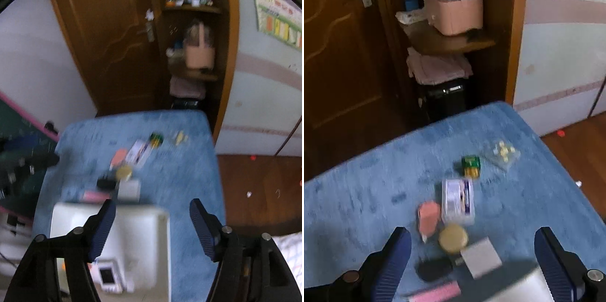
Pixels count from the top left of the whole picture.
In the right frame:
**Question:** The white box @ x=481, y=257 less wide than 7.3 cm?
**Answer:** yes

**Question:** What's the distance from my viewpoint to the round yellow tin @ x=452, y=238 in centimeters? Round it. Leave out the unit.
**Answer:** 39

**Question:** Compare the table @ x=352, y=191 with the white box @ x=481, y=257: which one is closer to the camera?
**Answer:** white box

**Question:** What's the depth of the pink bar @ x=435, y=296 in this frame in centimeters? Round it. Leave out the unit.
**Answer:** 33

